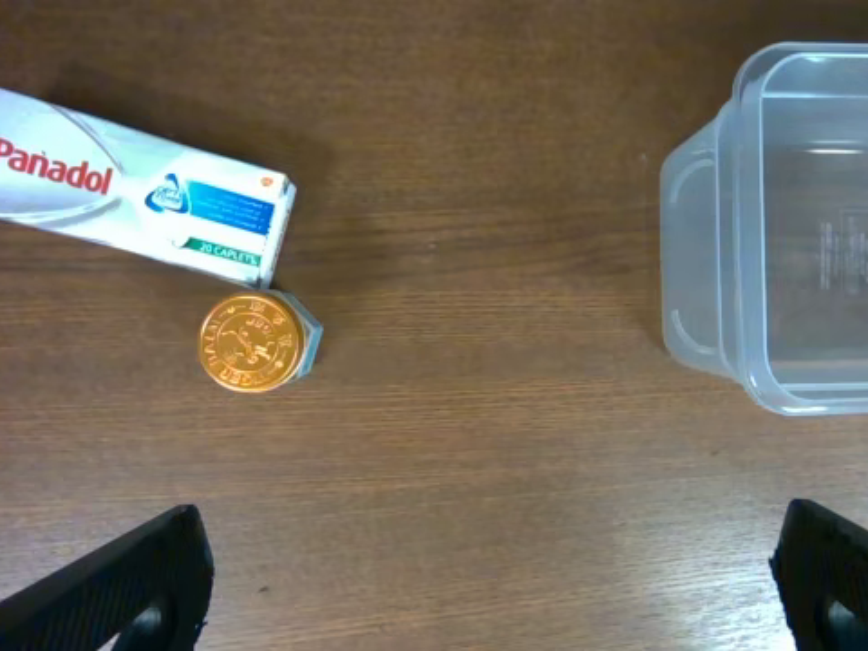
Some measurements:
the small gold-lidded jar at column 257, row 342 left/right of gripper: left
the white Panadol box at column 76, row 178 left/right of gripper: left
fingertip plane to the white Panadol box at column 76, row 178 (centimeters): 17.0
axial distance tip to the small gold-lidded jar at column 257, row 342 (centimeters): 12.9
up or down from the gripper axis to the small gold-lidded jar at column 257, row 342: down
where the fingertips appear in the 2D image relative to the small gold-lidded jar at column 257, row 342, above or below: below
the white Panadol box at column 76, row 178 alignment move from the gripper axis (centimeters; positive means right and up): (-17.3, 2.2)
